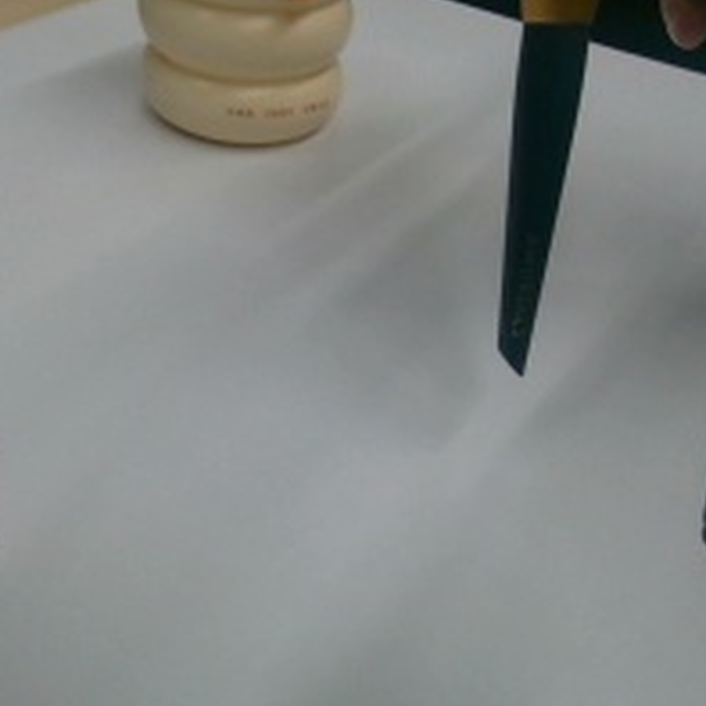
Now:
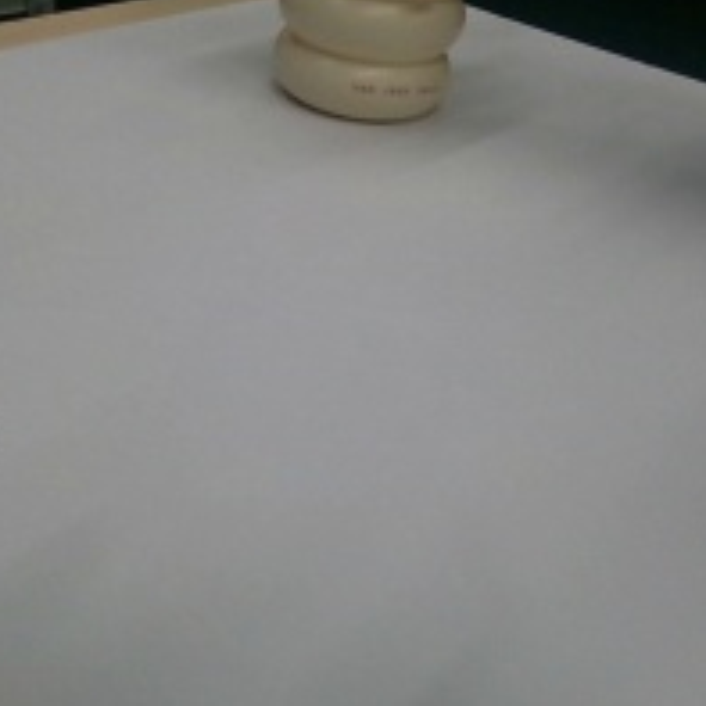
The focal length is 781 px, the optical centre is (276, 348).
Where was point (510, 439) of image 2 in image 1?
[427, 576]
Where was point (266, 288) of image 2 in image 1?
[139, 398]
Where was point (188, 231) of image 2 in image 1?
[44, 327]
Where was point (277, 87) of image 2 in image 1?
[151, 112]
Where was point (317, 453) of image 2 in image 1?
[201, 636]
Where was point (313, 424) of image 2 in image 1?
[196, 593]
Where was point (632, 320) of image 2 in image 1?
[556, 383]
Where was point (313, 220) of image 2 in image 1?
[193, 292]
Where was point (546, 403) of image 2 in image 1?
[466, 517]
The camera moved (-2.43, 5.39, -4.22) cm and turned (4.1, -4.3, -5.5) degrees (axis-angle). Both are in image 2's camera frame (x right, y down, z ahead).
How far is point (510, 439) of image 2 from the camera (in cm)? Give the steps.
Same point in image 1: (427, 576)
Lens distortion: small
With the camera's turn undone = (427, 576) rotated by (-4.1, 4.3, 5.5) degrees = (467, 659)
Parallax in y = 659 - 439 = 220 px
Pixels from centre = 659 - 348 = 311 px
Depth = (focal length * move down - pixels from centre * move ahead) / parallax = (781 * 5.39 - 311 * (-4.22)) / 220 = (4209.59 - (-1312.42)) / 220 = 5522.01 / 220 = 25.1 cm
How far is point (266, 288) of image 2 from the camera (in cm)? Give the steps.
Same point in image 1: (139, 398)
Lens distortion: small
With the camera's turn undone = (139, 398) rotated by (-4.1, 4.3, 5.5) degrees = (191, 443)
Parallax in y = 443 - 288 = 155 px
Pixels from centre = 443 - 348 = 95 px
Depth = (focal length * move down - pixels from centre * move ahead) / parallax = (781 * 5.39 - 95 * (-4.22)) / 155 = (4209.59 - (-400.9)) / 155 = 4610.49 / 155 = 29.7 cm
